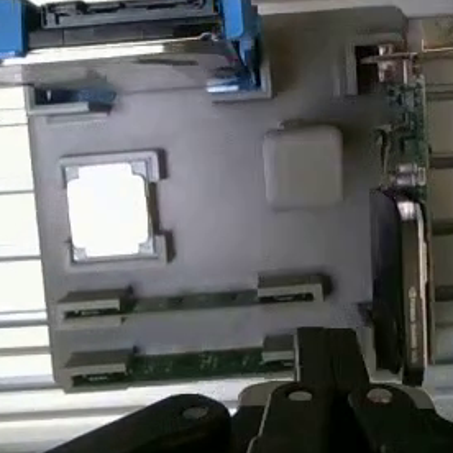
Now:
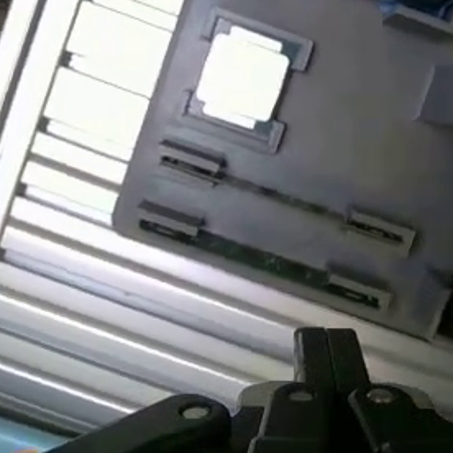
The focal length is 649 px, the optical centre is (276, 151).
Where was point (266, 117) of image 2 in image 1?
[145, 236]
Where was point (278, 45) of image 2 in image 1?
[127, 167]
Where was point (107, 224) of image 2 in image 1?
[52, 384]
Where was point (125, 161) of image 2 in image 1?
[44, 323]
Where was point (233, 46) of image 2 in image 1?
[89, 185]
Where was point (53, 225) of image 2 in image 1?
[8, 406]
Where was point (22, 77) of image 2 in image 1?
out of view
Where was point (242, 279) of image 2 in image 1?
[196, 383]
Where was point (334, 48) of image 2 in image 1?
[181, 145]
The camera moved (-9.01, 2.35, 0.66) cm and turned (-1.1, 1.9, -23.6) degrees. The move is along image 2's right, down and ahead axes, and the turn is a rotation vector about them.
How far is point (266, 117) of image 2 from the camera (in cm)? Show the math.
Match in image 1: (145, 236)
Lens distortion: small
Without the rotation = (145, 236) rotated by (1.1, -1.9, 23.6) degrees = (102, 160)
Shift in x = 102 - 266 = -164 px
Pixels from centre = 102 - 276 = -174 px
Depth = (focal length * move right - pixels from centre * move ahead) / shift = (649 * (-9.01) - (-174) * 0.66) / (-164) = (-5847.49 - (-114.84)) / (-164) = -5732.65 / (-164) = 35.0 cm
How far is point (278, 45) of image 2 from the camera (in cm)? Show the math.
Match in image 1: (127, 167)
Lens distortion: small
Without the rotation = (127, 167) rotated by (1.1, -1.9, 23.6) degrees = (113, 89)
Shift in x = 113 - 278 = -165 px
Pixels from centre = 113 - 276 = -163 px
Depth = (focal length * move right - pixels from centre * move ahead) / shift = (649 * (-9.01) - (-163) * 0.66) / (-165) = (-5847.49 - (-107.58)) / (-165) = -5739.91 / (-165) = 34.8 cm
